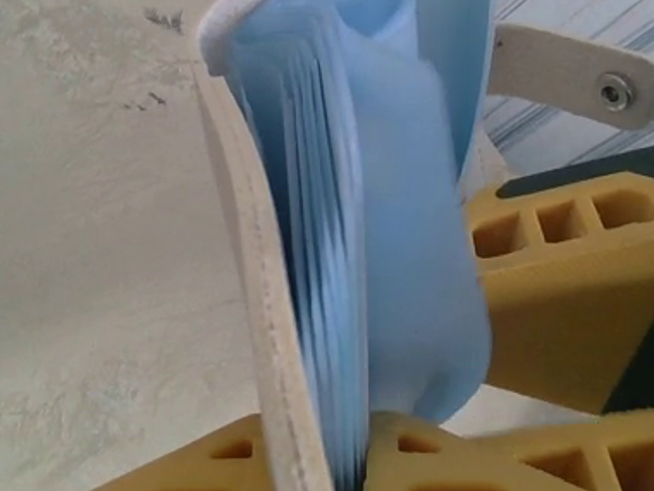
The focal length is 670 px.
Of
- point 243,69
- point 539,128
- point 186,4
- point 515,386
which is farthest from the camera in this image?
point 539,128

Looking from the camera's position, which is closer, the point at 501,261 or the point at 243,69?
the point at 243,69

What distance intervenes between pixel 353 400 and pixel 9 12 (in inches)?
15.31

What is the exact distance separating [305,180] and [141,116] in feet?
1.17

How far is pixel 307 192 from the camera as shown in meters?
0.08

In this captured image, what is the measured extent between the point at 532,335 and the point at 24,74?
13.11 inches

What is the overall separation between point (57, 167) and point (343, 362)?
1.055 ft

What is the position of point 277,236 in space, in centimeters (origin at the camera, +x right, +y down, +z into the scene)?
(-0.5, -0.1, 7.3)

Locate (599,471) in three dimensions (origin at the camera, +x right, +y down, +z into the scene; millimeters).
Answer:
(37, 31, 94)

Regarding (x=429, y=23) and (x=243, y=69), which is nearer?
(x=243, y=69)

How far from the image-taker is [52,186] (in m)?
0.35

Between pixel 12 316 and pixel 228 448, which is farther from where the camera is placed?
pixel 12 316

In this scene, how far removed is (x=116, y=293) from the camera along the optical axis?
1.137 feet

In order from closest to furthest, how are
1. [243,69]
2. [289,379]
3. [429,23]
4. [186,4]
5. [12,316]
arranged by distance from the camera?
[289,379] → [243,69] → [429,23] → [12,316] → [186,4]

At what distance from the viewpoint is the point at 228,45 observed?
0.09 meters

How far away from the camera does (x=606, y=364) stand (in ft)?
0.48

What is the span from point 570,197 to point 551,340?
0.097ft

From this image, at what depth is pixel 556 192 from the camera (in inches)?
5.41

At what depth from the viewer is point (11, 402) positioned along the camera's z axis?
0.29 m

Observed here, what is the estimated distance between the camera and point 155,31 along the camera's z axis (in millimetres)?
450

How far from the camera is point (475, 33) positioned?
5.14 inches

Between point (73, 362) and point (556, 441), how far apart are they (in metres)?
0.27

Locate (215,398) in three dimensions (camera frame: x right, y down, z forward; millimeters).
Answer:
(-58, 80, 357)
